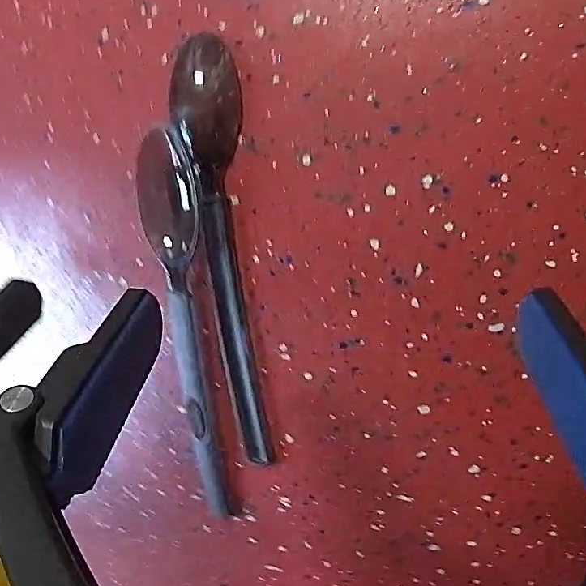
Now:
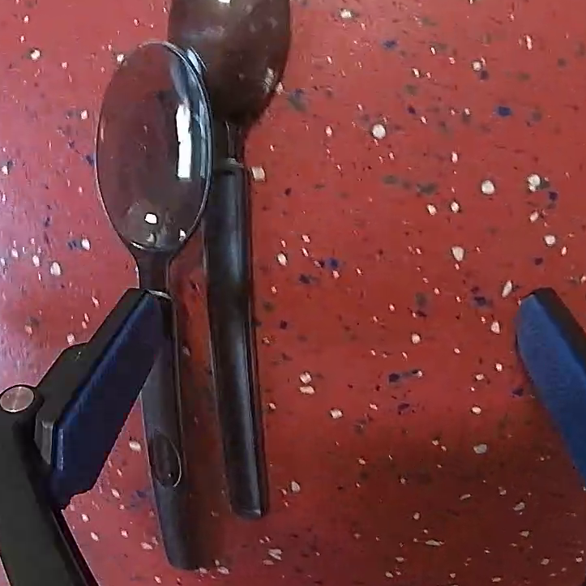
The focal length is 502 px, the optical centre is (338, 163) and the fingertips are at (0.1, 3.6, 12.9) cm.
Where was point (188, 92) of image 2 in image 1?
[179, 154]
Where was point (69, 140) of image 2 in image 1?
[122, 194]
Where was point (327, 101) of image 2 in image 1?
[271, 144]
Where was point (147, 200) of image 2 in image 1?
[166, 229]
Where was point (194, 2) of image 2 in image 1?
[182, 86]
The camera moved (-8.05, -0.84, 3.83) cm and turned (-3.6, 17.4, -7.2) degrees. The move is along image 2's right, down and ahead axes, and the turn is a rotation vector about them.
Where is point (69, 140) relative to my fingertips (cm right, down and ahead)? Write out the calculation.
In image 1: (122, 194)
Lens distortion: noticeable, but triangulation still works here
Corrected for the turn = (122, 194) rotated by (3.6, -17.4, 7.2) degrees = (-94, 121)
Shift in x = -94 - 69 = -163 px
Pixels from centre = -94 - 338 = -432 px
Depth = (focal length * move right - pixels from centre * move ahead) / shift = (502 * (-8.05) - (-432) * 3.83) / (-163) = (-4041.1 - (-1654.56)) / (-163) = -2386.54 / (-163) = 14.6 cm
Right of the camera ~ -8.7 cm
Down from the camera ~ -0.8 cm
From the fingertips = (right, down, depth) - fingertips = (-8.7, -0.8, 14.6) - (0.1, 3.6, 12.9) = (-8.8, -4.4, 1.7) cm
Between the fingers? no
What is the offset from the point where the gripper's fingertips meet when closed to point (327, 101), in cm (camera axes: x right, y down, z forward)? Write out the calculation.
In image 1: (271, 144)
Lens distortion: small
Corrected for the turn = (271, 144) rotated by (3.6, -17.4, 7.2) degrees = (109, 90)
Shift in x = 109 - 327 = -218 px
Pixels from centre = 109 - 338 = -229 px
Depth = (focal length * move right - pixels from centre * move ahead) / shift = (502 * (-8.05) - (-229) * 3.83) / (-218) = (-4041.1 - (-877.07)) / (-218) = -3164.03 / (-218) = 14.5 cm
Right of the camera = (x - centre x) * depth / focal length = (327 - 338) * 14.5 / 502 = -0.3 cm
Down from the camera = (y - centre y) * depth / focal length = (101 - 163) * 14.5 / 502 = -1.8 cm
From the fingertips = (right, down, depth) - fingertips = (-0.3, -1.8, 14.5) - (0.1, 3.6, 12.9) = (-0.4, -5.4, 1.6) cm
Between the fingers? no
